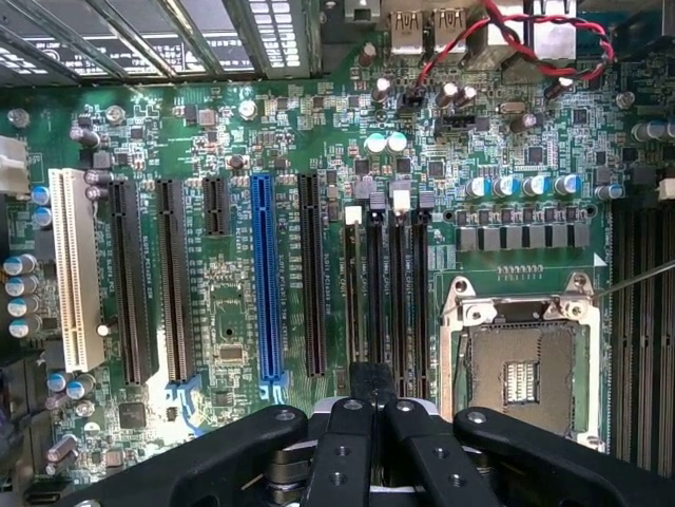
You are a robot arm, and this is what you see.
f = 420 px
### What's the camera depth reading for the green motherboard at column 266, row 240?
183 mm

